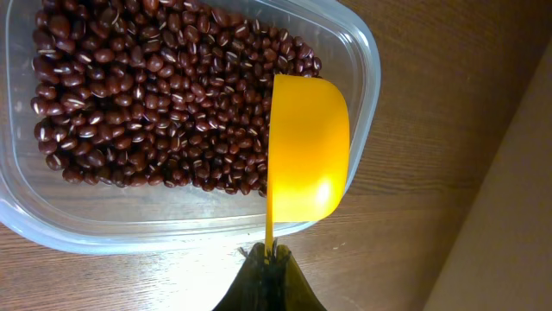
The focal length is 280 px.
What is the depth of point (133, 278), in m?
0.200
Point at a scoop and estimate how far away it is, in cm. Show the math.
Pixel: (309, 116)
Edges: (306, 220), (311, 78)
Size in the image = √((311 − 306)² + (220 − 78)²) = 142 px
Real size ≈ 5.7 cm
Distance from the camera = focal length × real size / size in the image = 280 × 5.7 / 142 = 11.2 cm
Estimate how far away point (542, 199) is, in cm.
37.6
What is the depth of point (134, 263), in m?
0.197
